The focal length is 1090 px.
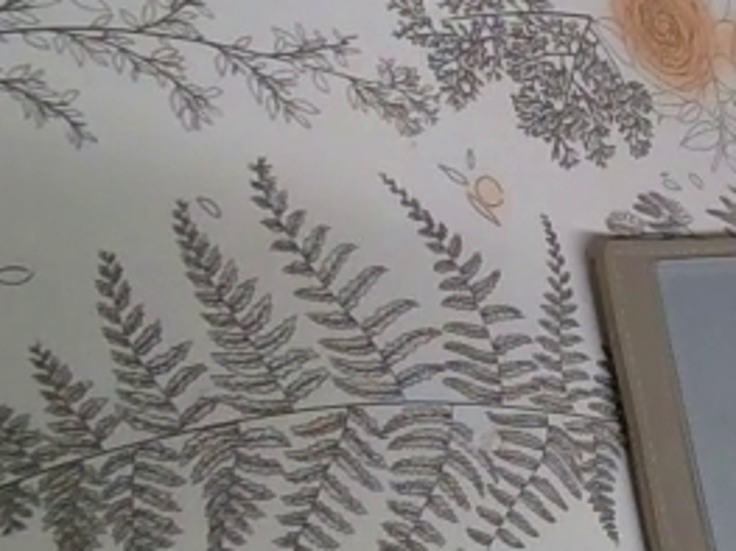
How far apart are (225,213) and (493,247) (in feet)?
0.21

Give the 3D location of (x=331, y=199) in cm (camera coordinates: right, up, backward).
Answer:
(-0.7, 1.6, -23.2)

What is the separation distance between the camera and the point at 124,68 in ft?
0.72

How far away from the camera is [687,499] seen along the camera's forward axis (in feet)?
0.81

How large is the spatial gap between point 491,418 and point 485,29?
0.10 meters

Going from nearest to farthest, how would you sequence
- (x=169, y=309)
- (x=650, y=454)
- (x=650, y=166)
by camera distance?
(x=169, y=309)
(x=650, y=454)
(x=650, y=166)

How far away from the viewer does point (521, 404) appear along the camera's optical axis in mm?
241

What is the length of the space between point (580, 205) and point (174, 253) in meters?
0.10

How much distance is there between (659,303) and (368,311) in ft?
0.25

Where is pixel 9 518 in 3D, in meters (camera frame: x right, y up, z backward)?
(-0.056, -0.039, -0.185)

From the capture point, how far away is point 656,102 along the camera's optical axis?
29.2 cm

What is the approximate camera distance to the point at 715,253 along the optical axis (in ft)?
0.90

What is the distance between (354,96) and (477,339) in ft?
0.20

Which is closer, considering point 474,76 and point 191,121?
point 191,121

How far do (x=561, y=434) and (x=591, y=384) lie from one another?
0.02 meters

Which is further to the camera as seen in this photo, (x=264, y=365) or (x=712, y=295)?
(x=712, y=295)

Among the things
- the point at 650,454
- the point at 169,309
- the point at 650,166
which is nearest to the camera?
the point at 169,309

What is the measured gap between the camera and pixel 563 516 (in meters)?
0.24

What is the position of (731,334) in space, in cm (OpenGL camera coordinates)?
(9.1, -1.5, -26.4)

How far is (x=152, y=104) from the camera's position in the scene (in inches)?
8.63

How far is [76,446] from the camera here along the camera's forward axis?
193 mm

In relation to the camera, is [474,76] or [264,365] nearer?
[264,365]

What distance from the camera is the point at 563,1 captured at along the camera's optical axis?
0.934 feet
